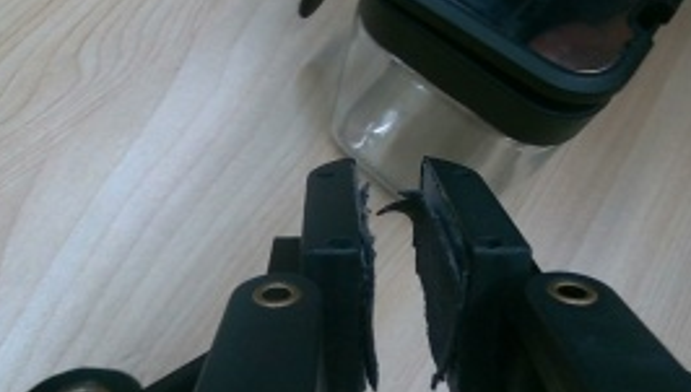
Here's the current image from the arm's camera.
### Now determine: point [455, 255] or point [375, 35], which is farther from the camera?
My answer is point [375, 35].

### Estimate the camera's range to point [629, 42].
14.0 cm from the camera.

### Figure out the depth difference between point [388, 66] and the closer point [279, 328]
9.7 cm behind.

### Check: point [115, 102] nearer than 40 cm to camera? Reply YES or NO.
YES.

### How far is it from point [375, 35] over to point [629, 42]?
About 6.4 cm apart.

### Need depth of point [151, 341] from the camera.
Point [151, 341] sits about 18.0 cm away.

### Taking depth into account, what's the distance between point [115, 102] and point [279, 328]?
They're about 17.5 cm apart.

